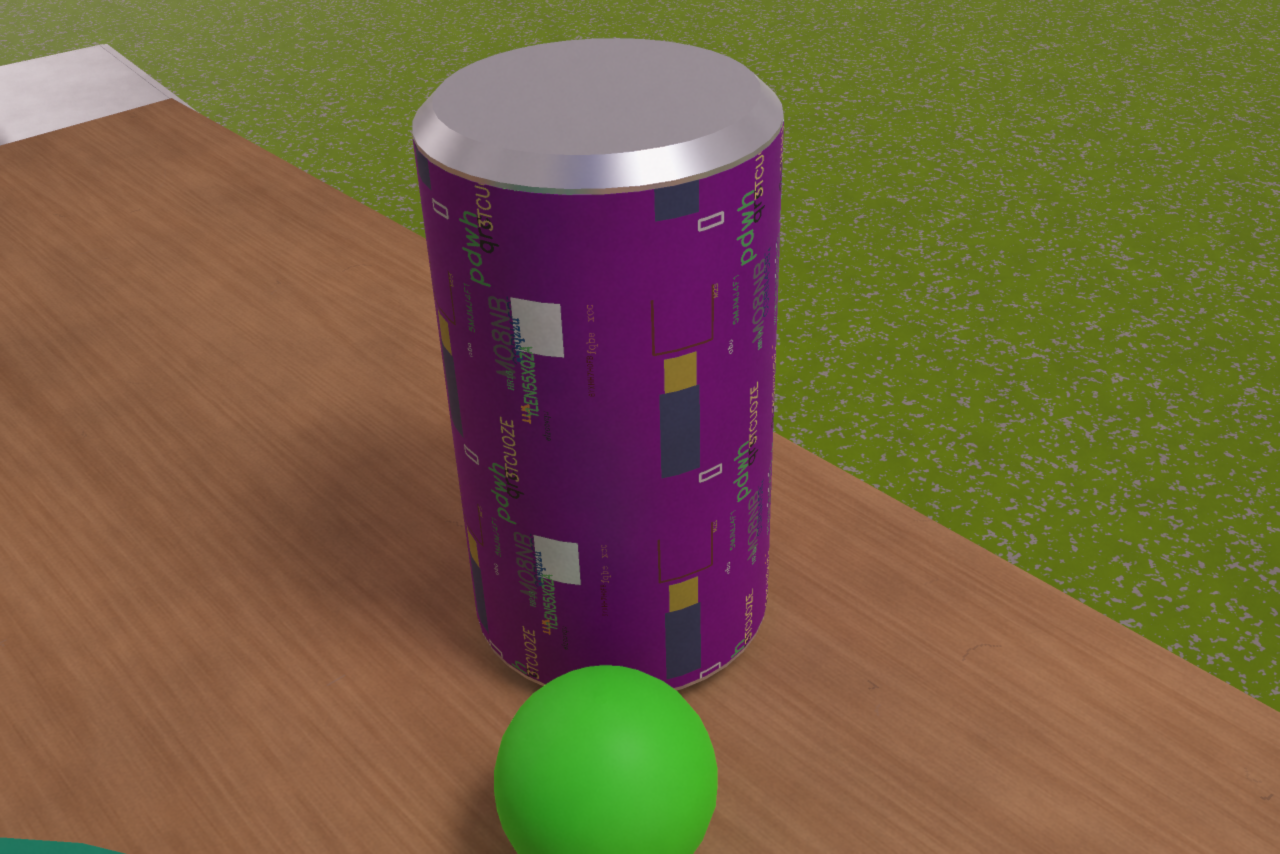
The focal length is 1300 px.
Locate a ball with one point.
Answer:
[605,768]

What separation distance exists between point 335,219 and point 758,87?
28.0cm

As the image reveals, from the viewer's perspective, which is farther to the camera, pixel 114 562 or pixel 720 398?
pixel 114 562

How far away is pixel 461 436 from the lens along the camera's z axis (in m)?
0.253

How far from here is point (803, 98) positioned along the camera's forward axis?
9.397 ft

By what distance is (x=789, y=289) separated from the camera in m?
2.145

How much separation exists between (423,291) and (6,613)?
17.1 cm

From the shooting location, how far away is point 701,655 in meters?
0.269

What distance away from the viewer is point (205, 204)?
0.490m

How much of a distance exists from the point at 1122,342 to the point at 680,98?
1.897m

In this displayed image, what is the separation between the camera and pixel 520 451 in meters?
0.239

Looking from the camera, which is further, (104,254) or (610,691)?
(104,254)

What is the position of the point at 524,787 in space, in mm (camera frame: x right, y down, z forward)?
(-19, 60, 217)

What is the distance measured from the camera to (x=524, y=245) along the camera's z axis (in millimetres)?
213

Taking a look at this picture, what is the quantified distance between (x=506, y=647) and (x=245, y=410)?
0.138 metres

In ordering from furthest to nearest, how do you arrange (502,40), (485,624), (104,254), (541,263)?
(502,40) > (104,254) > (485,624) > (541,263)

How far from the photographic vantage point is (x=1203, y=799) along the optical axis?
24.9 cm

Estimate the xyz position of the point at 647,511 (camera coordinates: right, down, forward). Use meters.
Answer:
(0.001, 0.016, 0.242)
